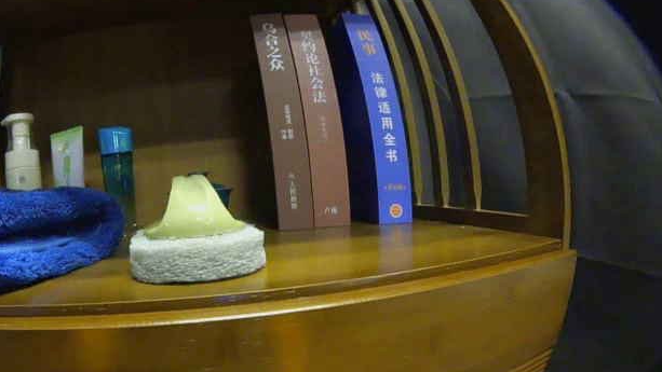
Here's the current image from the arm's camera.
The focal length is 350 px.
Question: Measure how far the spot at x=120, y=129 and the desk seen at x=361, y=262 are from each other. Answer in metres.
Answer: 0.309 m

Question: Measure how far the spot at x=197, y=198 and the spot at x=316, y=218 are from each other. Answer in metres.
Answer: 0.182 m

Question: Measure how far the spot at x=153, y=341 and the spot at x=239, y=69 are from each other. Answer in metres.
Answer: 0.462 m

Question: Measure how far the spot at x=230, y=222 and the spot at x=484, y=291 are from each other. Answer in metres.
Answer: 0.136 m

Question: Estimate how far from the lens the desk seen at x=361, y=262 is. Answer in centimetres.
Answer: 18.3 cm

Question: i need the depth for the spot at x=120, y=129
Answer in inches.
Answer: 13.2 in

